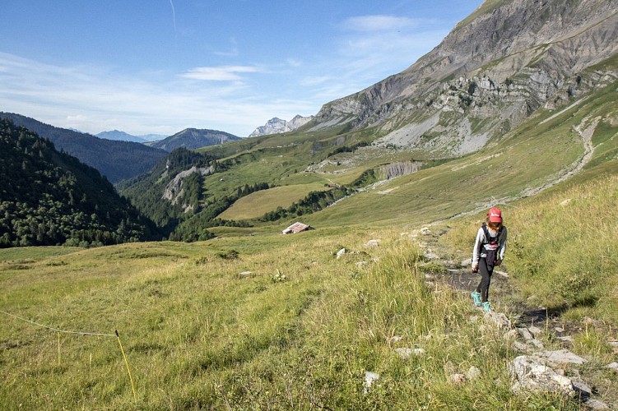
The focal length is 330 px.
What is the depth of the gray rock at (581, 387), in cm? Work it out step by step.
Edge pixels: (571, 378), (591, 395)
True size ≈ 39.0 cm
Apparent size = √((591 - 571)² + (395 - 378)²) = 26 px
Distance = focal length · true size / apparent size = 330 · 39.0 / 26 = 495.0 cm
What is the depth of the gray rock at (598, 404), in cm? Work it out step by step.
Edge pixels: (585, 402), (609, 408)
True size ≈ 35.0 cm
Apparent size = √((609 - 585)² + (408 - 402)²) = 25 px
Distance = focal length · true size / apparent size = 330 · 35.0 / 25 = 462.0 cm
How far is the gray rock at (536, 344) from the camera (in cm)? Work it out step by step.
Edge pixels: (526, 342), (544, 346)
True size ≈ 36.0 cm
Apparent size = √((544 - 526)² + (346 - 342)²) = 18 px
Distance = focal length · true size / apparent size = 330 · 36.0 / 18 = 660.0 cm
